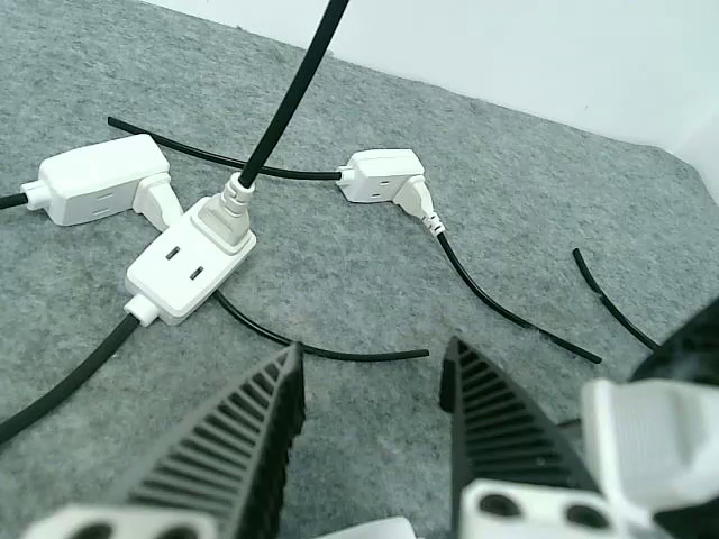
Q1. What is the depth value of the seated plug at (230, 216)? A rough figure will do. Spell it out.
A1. nineteen centimetres

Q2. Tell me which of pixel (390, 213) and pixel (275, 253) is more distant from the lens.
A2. pixel (390, 213)

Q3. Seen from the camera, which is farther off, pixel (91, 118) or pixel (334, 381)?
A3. pixel (91, 118)

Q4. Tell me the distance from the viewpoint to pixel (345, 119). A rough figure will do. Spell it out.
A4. thirty-eight centimetres

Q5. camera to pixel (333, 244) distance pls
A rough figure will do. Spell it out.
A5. twenty-eight centimetres

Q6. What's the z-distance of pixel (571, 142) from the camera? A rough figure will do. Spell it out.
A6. fifty-five centimetres

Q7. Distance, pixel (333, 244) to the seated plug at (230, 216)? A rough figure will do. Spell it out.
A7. ten centimetres

